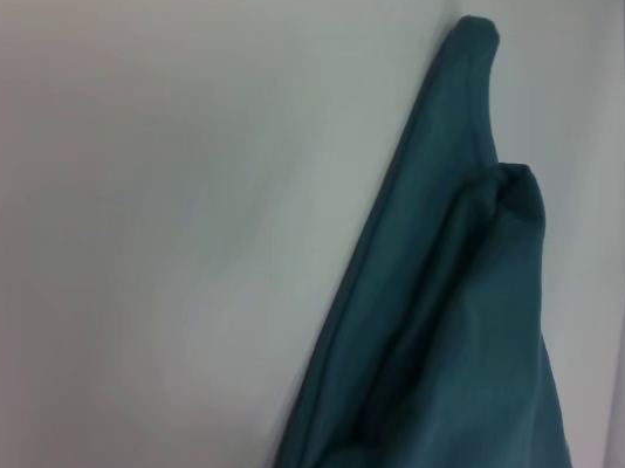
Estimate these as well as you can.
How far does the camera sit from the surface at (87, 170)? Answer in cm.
12.9 centimeters

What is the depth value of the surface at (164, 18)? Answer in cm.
14.5 centimeters

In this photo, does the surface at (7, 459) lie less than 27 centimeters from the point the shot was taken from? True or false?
true

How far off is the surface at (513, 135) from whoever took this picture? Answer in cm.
42.7 centimeters

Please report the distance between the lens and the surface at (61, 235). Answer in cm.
12.5 centimeters

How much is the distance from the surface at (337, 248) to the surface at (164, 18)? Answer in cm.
10.1 centimeters

